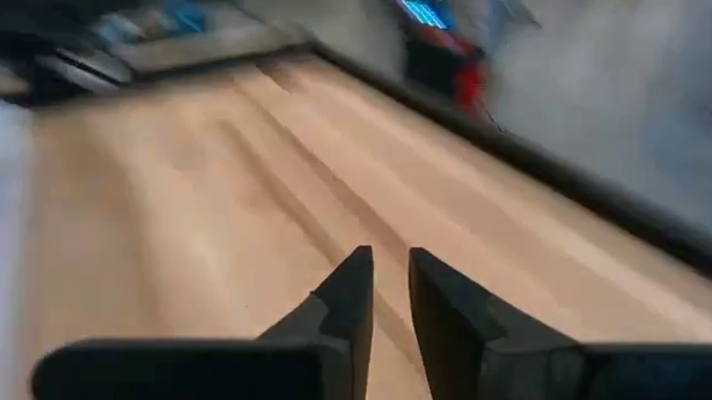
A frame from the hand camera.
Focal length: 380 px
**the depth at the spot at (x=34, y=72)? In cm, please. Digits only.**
43.5

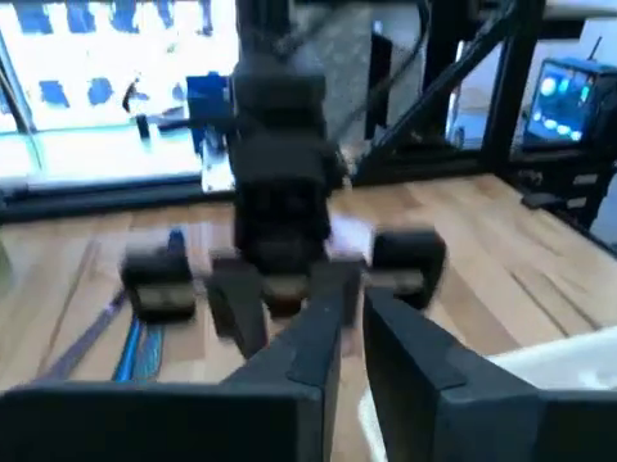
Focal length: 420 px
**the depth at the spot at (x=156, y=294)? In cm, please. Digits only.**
23.3

